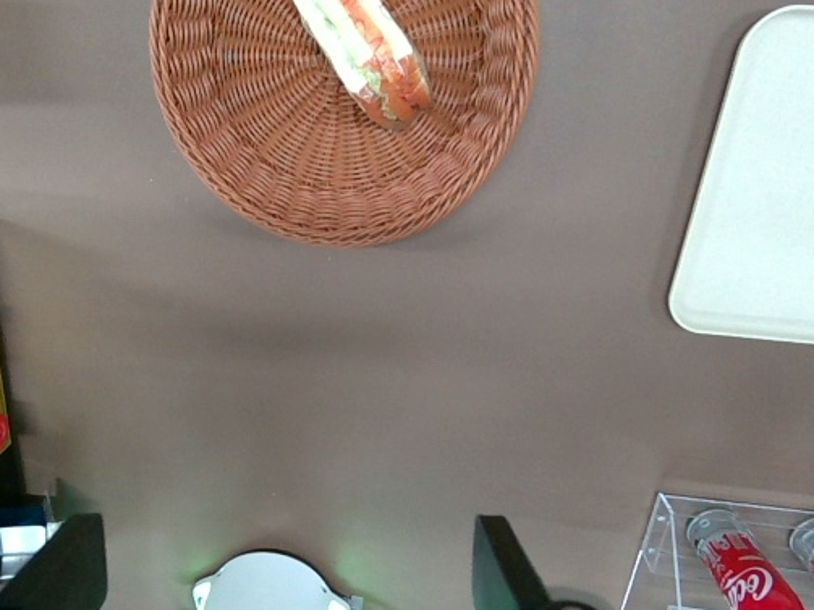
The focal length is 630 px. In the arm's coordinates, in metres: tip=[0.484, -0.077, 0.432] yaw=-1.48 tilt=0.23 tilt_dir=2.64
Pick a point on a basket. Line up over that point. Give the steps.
Basket: at (240, 120)
Going straight down, the gripper lands at: (382, 226)
Error right in the image ≈ -0.125 m
Error up in the image ≈ 0.084 m
Image right, in the arm's axes = (cos(yaw), sin(yaw)) = (cos(-1.48), sin(-1.48)) = (0.091, -0.996)
Image up, in the arm's axes = (-sin(yaw), cos(yaw)) = (0.996, 0.091)
Move = error right · image right + error up · image up = -0.125 · (0.091, -0.996) + 0.084 · (0.996, 0.091) = (0.072, 0.132) m
New position = tip + move = (0.484, -0.077) + (0.072, 0.132) = (0.556, 0.055) m
Distance to move = √(0.072² + 0.132²) = 0.150 m
Lined up before the move (within 0.02 m)? 0.150 ≥ 0.02, so no
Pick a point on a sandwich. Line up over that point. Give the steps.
Sandwich: at (356, 25)
Going straight down, the gripper lands at: (382, 226)
Error right in the image ≈ -0.015 m
Error up in the image ≈ 0.147 m
Image right, in the arm's axes = (cos(yaw), sin(yaw)) = (cos(-1.48), sin(-1.48)) = (0.091, -0.996)
Image up, in the arm's axes = (-sin(yaw), cos(yaw)) = (0.996, 0.091)
Move = error right · image right + error up · image up = -0.015 · (0.091, -0.996) + 0.147 · (0.996, 0.091) = (0.145, 0.028) m
New position = tip + move = (0.484, -0.077) + (0.145, 0.028) = (0.629, -0.049) m
Distance to move = √(0.145² + 0.028²) = 0.148 m
Lined up before the move (within 0.02 m)? 0.148 ≥ 0.02, so no
